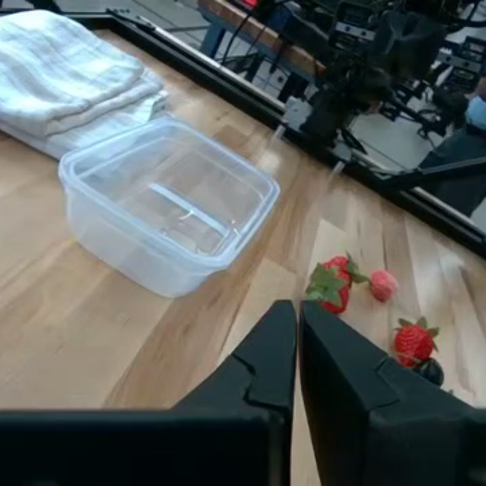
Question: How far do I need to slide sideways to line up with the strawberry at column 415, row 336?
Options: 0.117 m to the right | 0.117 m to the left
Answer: 0.117 m to the right

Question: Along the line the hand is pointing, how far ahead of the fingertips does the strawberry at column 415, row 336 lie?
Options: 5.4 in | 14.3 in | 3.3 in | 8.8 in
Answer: 8.8 in

